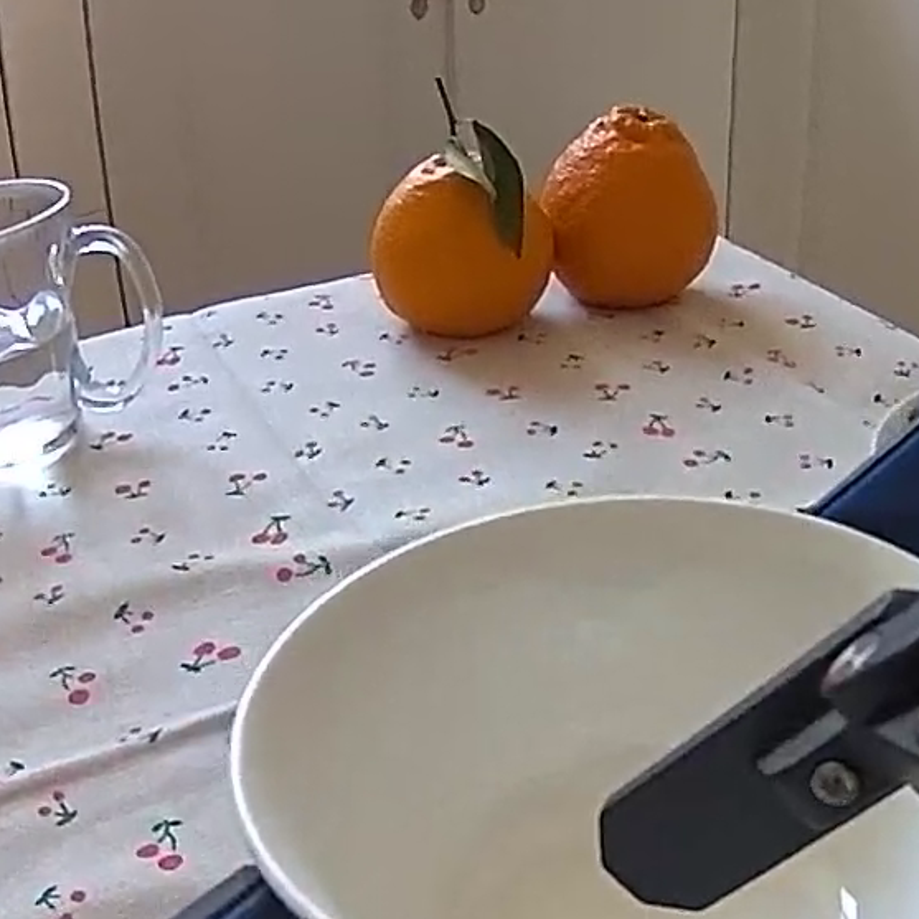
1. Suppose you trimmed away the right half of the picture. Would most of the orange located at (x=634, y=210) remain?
no
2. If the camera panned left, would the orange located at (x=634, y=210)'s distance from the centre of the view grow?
yes
